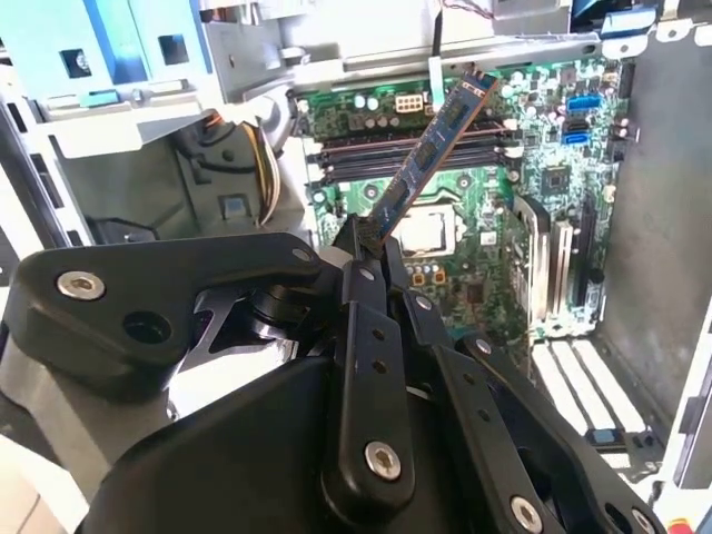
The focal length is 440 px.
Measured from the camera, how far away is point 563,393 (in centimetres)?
36.1

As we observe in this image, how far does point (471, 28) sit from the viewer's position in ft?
1.044

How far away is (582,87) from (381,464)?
13.38 inches

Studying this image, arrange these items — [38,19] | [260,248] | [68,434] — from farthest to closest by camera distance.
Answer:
[38,19]
[260,248]
[68,434]

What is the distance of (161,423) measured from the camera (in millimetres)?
66

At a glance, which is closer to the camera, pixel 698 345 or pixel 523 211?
pixel 698 345

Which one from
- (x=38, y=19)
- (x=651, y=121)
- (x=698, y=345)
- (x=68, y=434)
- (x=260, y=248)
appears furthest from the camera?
(x=651, y=121)

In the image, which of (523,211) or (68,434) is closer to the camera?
(68,434)

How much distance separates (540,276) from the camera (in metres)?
0.312

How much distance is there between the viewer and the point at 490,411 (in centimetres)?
8.4

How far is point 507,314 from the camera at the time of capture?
0.410 meters

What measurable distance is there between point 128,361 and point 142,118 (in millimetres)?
168

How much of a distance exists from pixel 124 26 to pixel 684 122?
31.0cm

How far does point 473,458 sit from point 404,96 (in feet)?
0.956

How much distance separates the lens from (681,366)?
29.4 centimetres

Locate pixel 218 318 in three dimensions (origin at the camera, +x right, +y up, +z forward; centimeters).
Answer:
(-2.9, -1.1, 9.5)

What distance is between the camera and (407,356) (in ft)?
0.349

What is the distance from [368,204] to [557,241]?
0.159 metres

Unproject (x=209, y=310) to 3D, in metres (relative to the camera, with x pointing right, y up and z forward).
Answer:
(-0.030, -0.009, 0.091)

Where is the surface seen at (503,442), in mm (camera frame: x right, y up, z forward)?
(26, -31, 77)

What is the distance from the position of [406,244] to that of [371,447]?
0.319 m

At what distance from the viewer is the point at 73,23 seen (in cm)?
17.6

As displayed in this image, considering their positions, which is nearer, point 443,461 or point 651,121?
point 443,461
